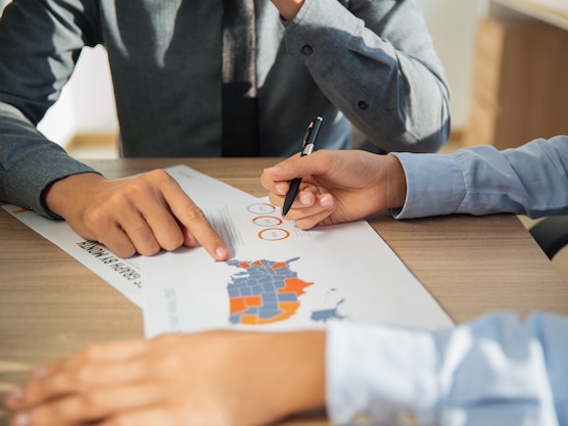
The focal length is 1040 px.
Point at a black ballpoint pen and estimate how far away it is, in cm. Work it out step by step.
Location: (305, 151)
Edges: (283, 216), (318, 116)
Size in the image = sqrt((318 - 283)^2 + (216 - 116)^2) = 106 px
Actual size ≈ 11.8 cm
Distance = focal length * actual size / size in the image = 1040 * 11.8 / 106 = 115.8 cm
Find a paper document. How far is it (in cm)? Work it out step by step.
Location: (284, 279)
Edges: (143, 273), (419, 282)
Size in the image = sqrt((419 - 143)^2 + (282 - 273)^2) = 276 px
Actual size ≈ 26.2 cm
Distance = focal length * actual size / size in the image = 1040 * 26.2 / 276 = 98.7 cm
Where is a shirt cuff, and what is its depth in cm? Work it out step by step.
Location: (430, 185)
Edges: (427, 216), (431, 154)
Size in the image = sqrt((431 - 427)^2 + (216 - 154)^2) = 62 px
Actual size ≈ 6.7 cm
Distance = focal length * actual size / size in the image = 1040 * 6.7 / 62 = 112.4 cm
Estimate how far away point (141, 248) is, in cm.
104.2
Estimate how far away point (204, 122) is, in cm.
148.9
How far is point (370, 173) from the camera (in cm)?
112.9
